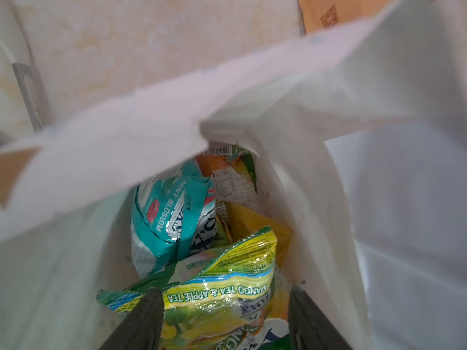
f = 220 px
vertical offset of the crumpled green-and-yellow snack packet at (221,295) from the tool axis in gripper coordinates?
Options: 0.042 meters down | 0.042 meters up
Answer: 0.042 meters down
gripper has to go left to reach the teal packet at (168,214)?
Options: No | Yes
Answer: Yes
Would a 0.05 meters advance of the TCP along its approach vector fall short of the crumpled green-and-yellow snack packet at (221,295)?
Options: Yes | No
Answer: No
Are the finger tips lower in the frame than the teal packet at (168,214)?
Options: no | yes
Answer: yes
